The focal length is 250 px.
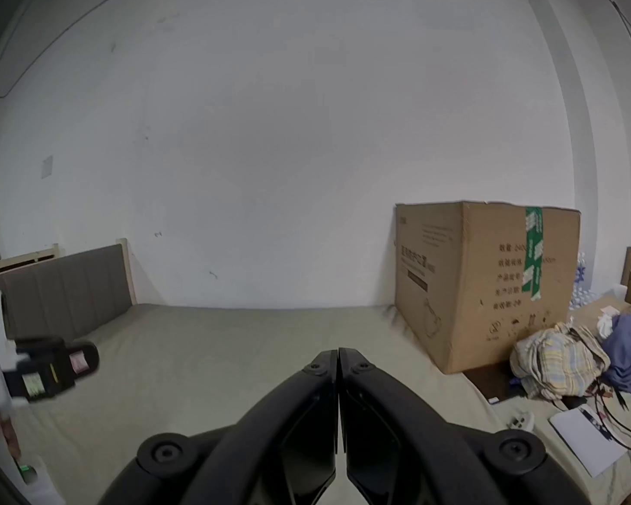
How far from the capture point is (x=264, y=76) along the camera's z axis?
1.068 m

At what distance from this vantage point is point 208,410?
1.712 ft

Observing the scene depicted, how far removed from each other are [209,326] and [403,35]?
181.8cm

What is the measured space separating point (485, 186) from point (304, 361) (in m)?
1.267

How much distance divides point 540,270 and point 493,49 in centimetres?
149.6

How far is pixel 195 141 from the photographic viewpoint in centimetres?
113.9

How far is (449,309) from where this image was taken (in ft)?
2.082

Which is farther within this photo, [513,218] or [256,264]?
[256,264]

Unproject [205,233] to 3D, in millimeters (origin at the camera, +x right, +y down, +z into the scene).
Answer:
(-577, -94, 1218)

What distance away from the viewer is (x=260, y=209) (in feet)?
3.897

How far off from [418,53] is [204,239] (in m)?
1.554

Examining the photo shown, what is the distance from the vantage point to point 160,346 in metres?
0.811

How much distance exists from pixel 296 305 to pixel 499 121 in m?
1.586

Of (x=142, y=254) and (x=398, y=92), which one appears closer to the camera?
(x=398, y=92)

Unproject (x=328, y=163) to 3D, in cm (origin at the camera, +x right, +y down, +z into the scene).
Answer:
(5.6, -42.6, 114.0)

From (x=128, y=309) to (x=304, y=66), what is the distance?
5.376 feet

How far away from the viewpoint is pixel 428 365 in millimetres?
685

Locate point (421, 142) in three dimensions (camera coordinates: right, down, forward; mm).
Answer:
(528, -564, 1101)

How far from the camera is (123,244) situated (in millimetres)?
1216

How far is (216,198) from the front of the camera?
1.186 metres

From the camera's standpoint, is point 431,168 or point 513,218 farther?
point 431,168
